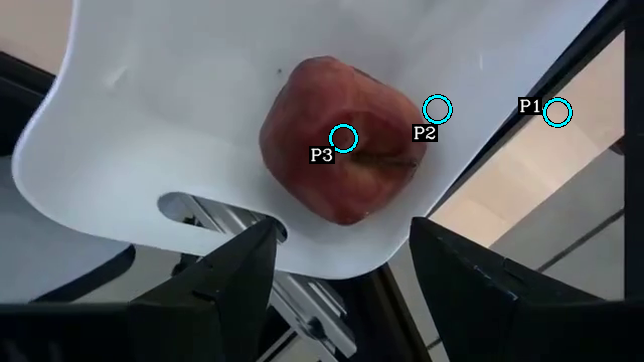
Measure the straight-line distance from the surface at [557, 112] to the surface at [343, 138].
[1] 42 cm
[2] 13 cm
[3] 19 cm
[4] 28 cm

[3]

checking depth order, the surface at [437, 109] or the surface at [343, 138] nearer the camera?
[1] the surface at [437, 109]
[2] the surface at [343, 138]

[2]

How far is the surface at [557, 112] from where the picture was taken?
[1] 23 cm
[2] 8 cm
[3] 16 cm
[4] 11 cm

[1]

